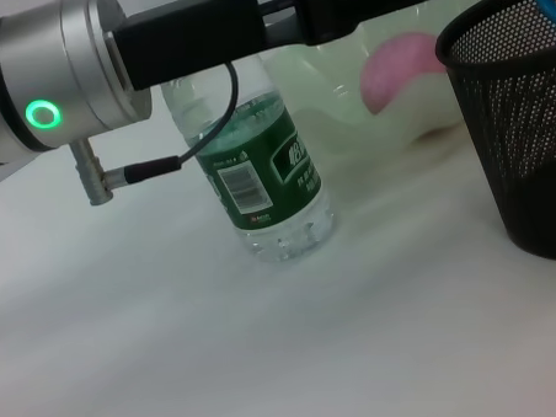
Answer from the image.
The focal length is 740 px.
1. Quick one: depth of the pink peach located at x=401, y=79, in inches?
18.5 in
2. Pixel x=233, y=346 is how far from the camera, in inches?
15.6 in
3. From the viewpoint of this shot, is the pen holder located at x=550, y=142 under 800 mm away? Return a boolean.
True
